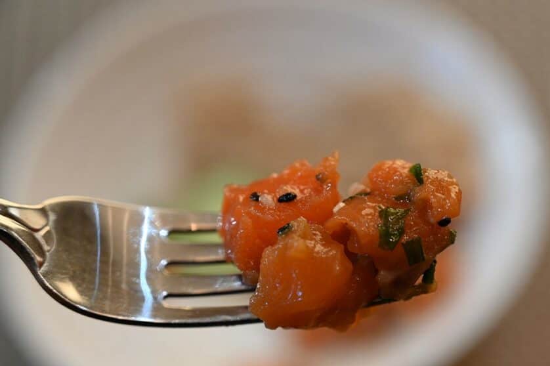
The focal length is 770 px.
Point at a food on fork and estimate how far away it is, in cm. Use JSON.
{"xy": [338, 239], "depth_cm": 14.1}
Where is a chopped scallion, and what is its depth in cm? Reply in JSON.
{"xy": [391, 227], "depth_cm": 13.5}
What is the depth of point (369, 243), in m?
0.135
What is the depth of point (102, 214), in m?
0.158
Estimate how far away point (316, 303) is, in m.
0.136
